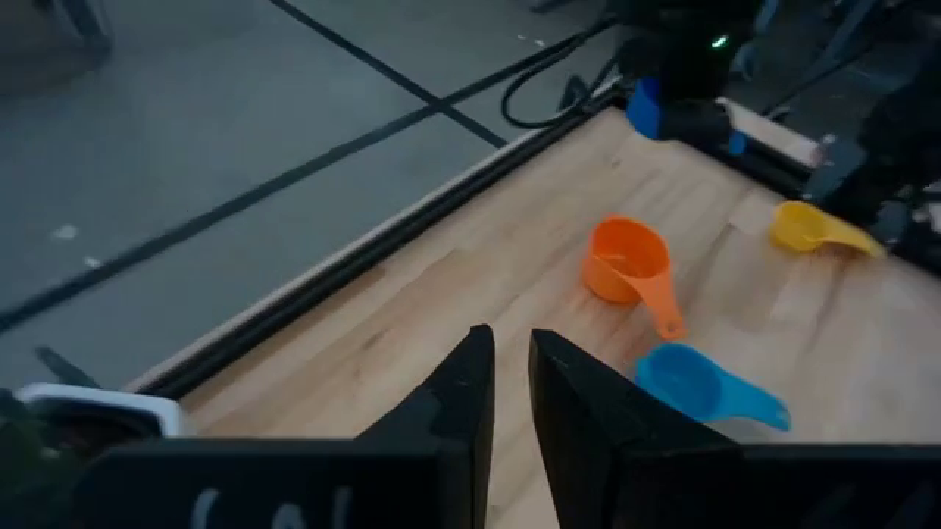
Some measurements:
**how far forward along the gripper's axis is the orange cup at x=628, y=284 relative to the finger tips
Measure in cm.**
34.9 cm

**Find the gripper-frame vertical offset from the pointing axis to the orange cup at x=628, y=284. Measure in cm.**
12.3 cm down

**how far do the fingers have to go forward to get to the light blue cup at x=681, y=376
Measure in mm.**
277 mm

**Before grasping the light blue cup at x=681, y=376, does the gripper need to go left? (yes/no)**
No

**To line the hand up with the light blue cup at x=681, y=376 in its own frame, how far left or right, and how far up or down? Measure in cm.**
17.9 cm to the right, 18.5 cm down

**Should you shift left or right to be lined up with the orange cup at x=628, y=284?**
Right

